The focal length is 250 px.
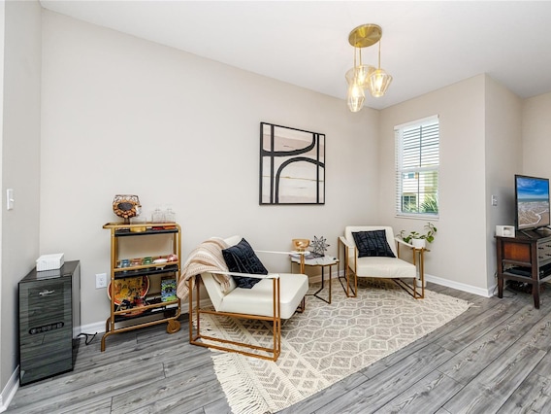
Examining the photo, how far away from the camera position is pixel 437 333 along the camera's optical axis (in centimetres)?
216

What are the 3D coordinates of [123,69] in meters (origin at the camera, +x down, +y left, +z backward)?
(-1.26, 1.38, -2.42)

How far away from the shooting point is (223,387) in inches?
63.6

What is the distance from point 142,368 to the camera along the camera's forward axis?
183 centimetres

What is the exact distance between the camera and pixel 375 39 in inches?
91.6

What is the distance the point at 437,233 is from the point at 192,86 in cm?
361

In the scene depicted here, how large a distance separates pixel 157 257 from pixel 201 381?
120 cm

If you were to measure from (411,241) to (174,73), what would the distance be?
339 centimetres

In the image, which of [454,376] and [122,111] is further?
[122,111]

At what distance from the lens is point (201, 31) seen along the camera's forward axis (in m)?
2.38

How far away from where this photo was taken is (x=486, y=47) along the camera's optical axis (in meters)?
2.42

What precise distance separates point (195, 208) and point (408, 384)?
7.62 feet

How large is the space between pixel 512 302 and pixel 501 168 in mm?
1664

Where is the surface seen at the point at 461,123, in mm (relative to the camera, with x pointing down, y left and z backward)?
(-1069, -2406, -3136)

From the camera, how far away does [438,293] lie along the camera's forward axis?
3.04 meters

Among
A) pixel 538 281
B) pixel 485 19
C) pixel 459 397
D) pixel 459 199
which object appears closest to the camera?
pixel 459 397

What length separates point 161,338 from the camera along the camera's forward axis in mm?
2221

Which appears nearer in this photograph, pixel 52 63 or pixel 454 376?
pixel 454 376

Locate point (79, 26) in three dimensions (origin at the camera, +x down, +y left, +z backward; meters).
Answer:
(-1.53, 1.66, -2.26)

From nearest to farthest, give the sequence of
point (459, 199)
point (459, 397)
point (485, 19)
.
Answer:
point (459, 397), point (485, 19), point (459, 199)

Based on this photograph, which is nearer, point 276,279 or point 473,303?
point 276,279

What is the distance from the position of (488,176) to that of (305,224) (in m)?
2.33

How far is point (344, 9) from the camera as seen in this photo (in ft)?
6.59
